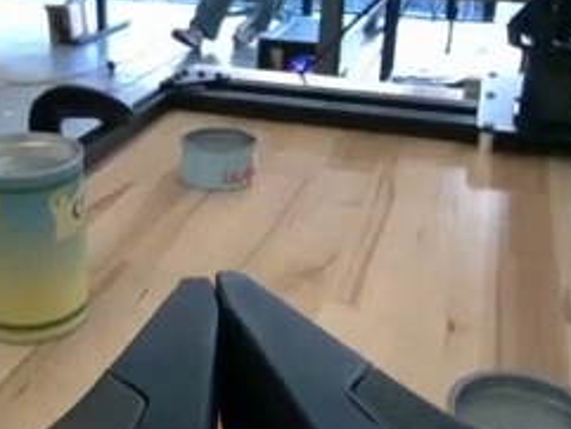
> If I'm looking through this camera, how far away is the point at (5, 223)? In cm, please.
About 37.6 cm from the camera.
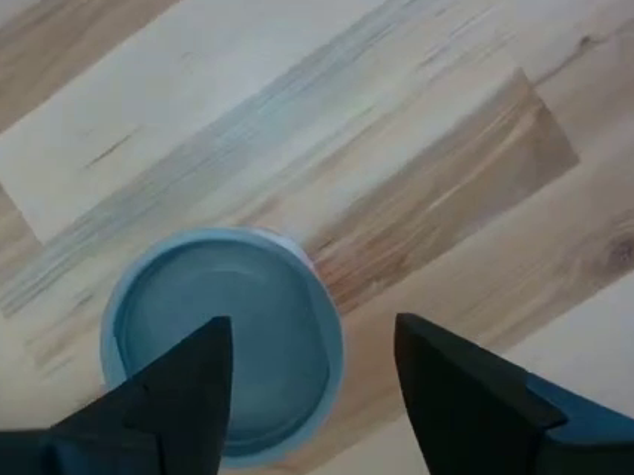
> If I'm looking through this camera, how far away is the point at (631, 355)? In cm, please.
About 19.3 cm from the camera.
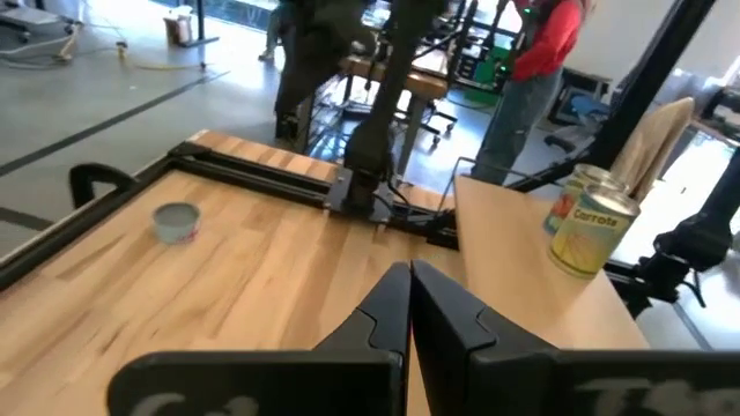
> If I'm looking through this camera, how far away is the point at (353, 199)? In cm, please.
About 70.9 cm from the camera.
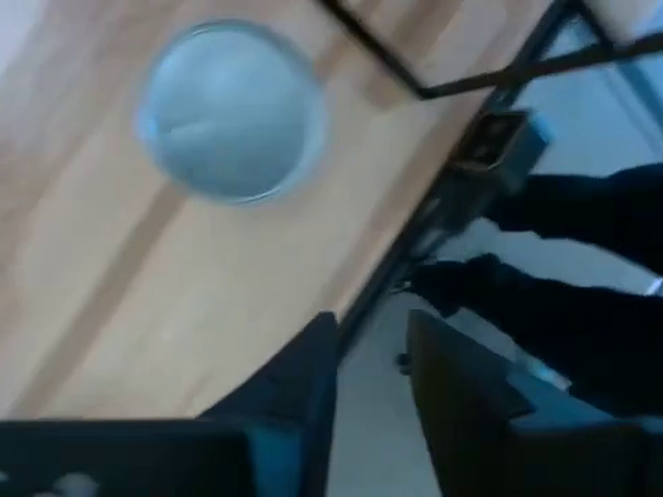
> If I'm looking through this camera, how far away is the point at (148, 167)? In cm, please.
About 24.7 cm from the camera.
